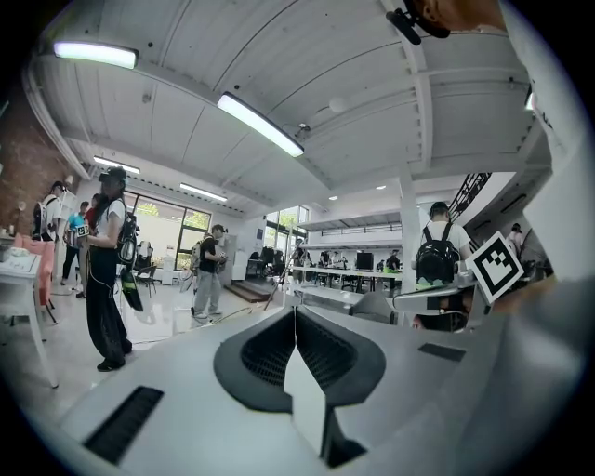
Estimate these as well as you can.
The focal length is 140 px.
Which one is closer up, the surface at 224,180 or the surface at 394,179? The surface at 394,179
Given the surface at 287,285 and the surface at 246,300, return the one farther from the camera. The surface at 246,300
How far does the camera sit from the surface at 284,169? About 8.6 feet
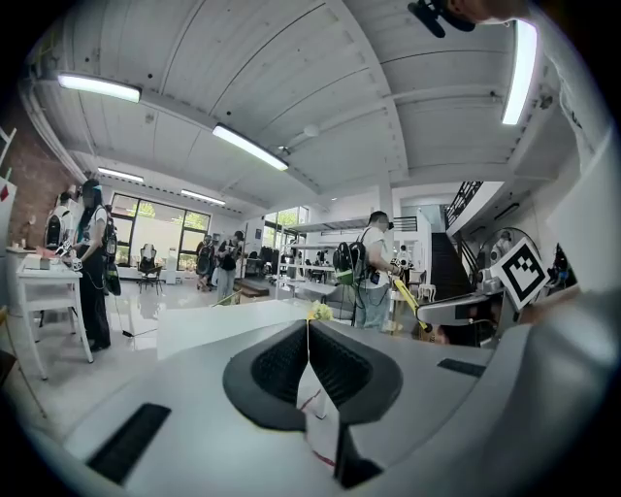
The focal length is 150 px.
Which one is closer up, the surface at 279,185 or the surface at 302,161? The surface at 302,161
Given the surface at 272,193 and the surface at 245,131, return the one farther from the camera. The surface at 272,193
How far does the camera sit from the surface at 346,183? About 9.7 feet
